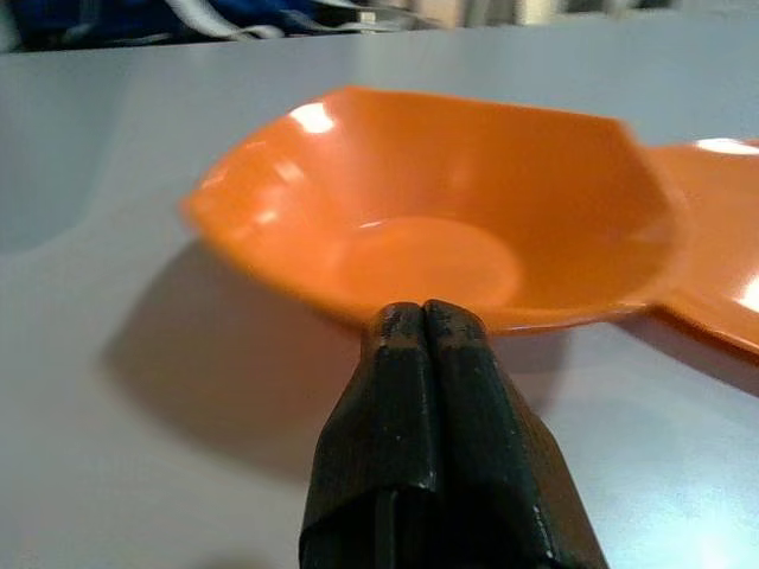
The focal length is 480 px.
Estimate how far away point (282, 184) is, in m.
0.219
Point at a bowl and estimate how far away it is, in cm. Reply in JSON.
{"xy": [525, 234], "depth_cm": 24.0}
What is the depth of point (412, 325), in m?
0.086
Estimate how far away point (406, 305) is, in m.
0.097
